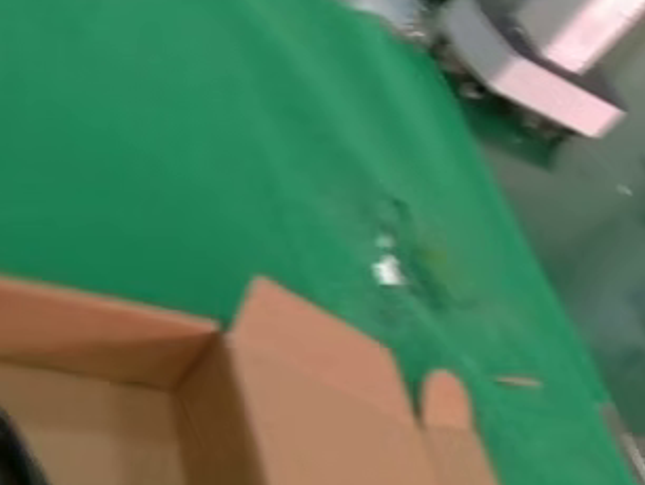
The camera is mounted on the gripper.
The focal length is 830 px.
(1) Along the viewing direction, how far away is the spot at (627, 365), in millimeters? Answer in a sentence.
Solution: Relative to the camera, the spot at (627, 365) sits at a depth of 2500 mm.
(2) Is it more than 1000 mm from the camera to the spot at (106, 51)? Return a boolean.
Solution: false
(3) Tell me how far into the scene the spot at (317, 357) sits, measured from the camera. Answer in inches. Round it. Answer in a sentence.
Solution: The range from the camera to the spot at (317, 357) is 18 in.
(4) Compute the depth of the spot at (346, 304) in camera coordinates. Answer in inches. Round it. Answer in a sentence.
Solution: From the lens, the spot at (346, 304) is about 22 in away.
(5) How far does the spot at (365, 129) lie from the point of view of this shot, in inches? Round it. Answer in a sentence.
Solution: Measured from the camera, the spot at (365, 129) is 30 in away.
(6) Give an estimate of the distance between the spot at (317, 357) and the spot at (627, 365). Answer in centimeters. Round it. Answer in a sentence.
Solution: The Euclidean distance from the spot at (317, 357) to the spot at (627, 365) measures 226 cm.
